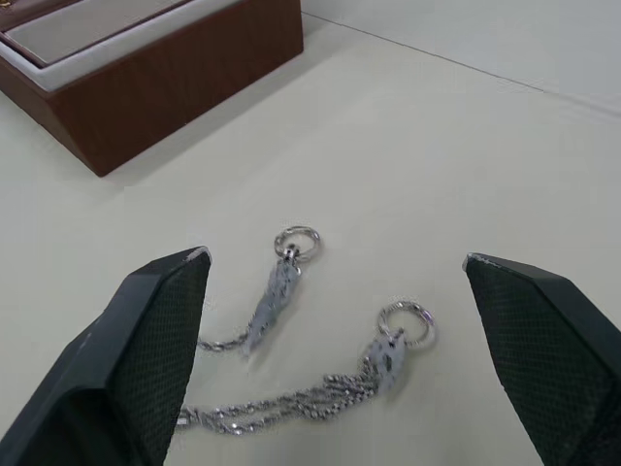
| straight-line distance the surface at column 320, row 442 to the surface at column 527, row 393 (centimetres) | 7.0 |
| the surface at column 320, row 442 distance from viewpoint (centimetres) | 12.0 |
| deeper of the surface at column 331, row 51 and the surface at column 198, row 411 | surface at column 331, row 51 |
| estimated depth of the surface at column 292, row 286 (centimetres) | 15.2 |
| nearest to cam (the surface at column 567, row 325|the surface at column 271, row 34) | surface at column 567, row 325 |
